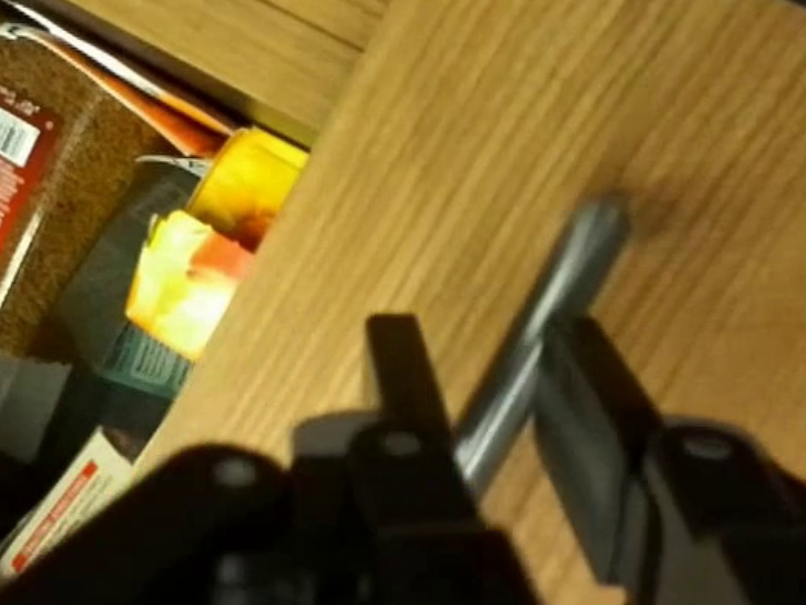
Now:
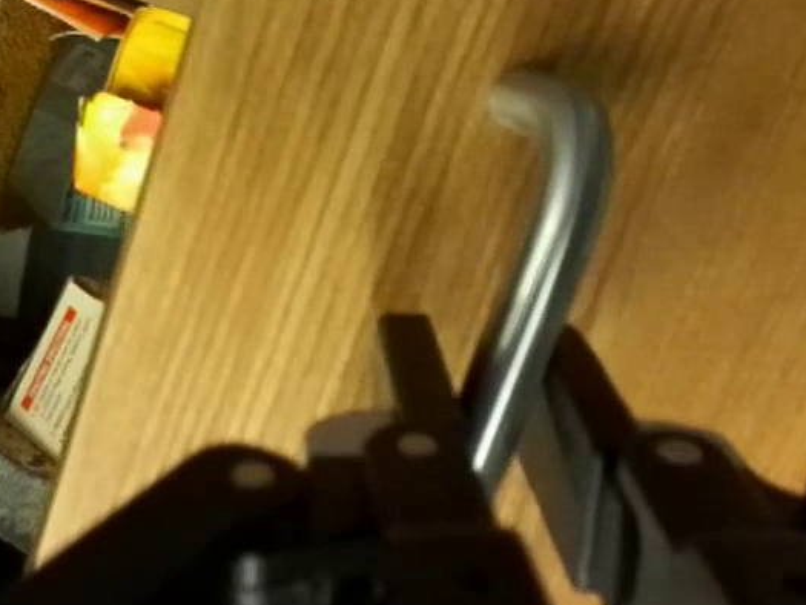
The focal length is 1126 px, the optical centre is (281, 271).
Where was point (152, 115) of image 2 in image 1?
[230, 246]
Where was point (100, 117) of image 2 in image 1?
[172, 239]
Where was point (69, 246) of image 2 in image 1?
[109, 397]
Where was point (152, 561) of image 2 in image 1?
on the gripper
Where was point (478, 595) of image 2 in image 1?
on the gripper
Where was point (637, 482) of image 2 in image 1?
on the gripper
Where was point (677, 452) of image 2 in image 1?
on the gripper
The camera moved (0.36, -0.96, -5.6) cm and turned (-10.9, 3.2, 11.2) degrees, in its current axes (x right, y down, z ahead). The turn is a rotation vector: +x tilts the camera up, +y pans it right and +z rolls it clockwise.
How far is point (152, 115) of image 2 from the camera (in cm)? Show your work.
In image 1: (230, 246)
Lens distortion: small
Corrected for the turn = (230, 246) rotated by (10.9, -3.2, -11.2) degrees = (140, 46)
Disparity in y = 46 − 115 = -69 px
Pixels from centre = 46 − 271 = -225 px
Depth = (focal length × move down − pixels from centre × move ahead) ÷ disparity = (1126 × (-0.96) − (-225) × (-5.6)) ÷ (-69) = (-1080.96 − 1260) ÷ (-69) = -2340.96 ÷ (-69) = 33.9 cm
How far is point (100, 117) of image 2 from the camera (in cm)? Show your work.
In image 1: (172, 239)
Lens distortion: small
Corrected for the turn = (172, 239) rotated by (10.9, -3.2, -11.2) degrees = (80, 50)
Disparity in y = 50 − 117 = -67 px
Pixels from centre = 50 − 271 = -221 px
Depth = (focal length × move down − pixels from centre × move ahead) ÷ disparity = (1126 × (-0.96) − (-221) × (-5.6)) ÷ (-67) = (-1080.96 − 1237.6) ÷ (-67) = -2318.56 ÷ (-67) = 34.6 cm
